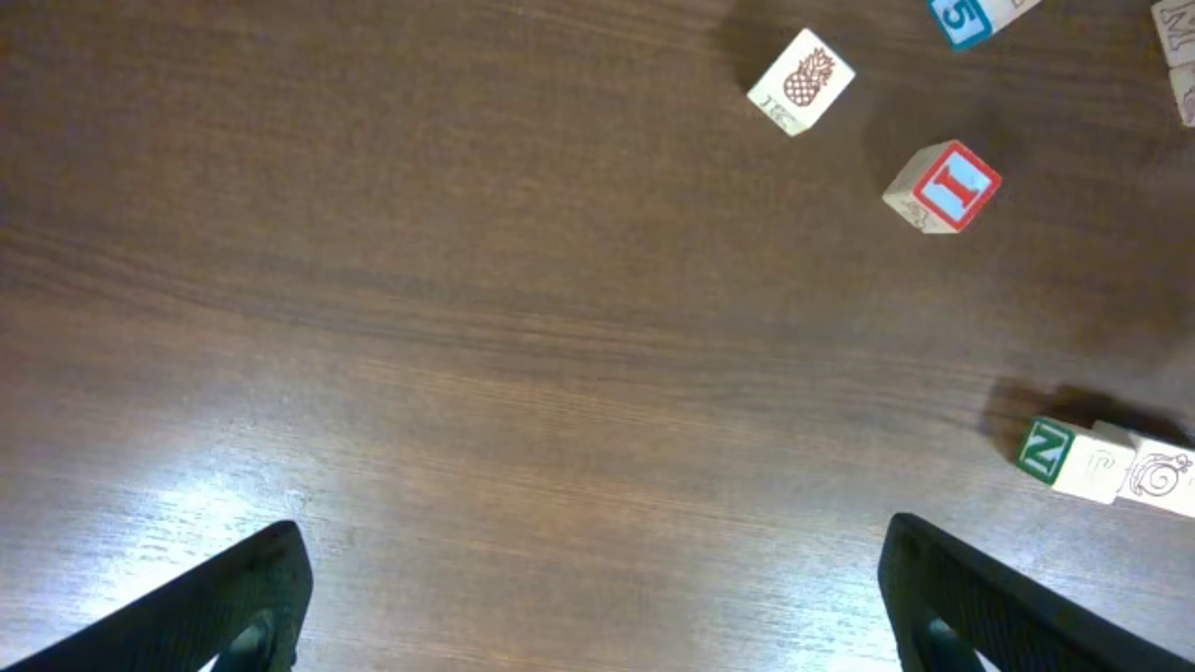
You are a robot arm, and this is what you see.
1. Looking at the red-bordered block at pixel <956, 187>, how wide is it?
0.028 metres.
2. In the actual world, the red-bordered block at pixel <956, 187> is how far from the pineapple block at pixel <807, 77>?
0.083 metres.
